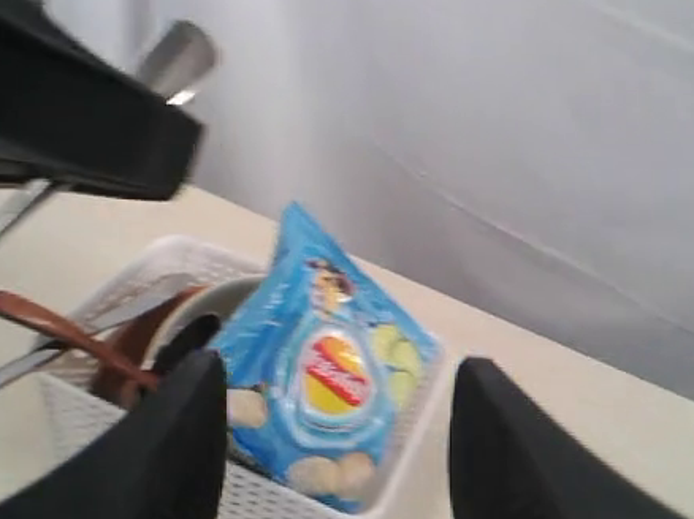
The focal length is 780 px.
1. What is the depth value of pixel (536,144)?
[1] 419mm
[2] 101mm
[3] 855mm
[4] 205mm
3
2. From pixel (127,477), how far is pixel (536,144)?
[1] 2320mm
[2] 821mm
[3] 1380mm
2
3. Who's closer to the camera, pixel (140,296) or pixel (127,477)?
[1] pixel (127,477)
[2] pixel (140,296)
1
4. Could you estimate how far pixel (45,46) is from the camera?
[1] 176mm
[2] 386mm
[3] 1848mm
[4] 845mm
1
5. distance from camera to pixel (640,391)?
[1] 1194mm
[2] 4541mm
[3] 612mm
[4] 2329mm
3
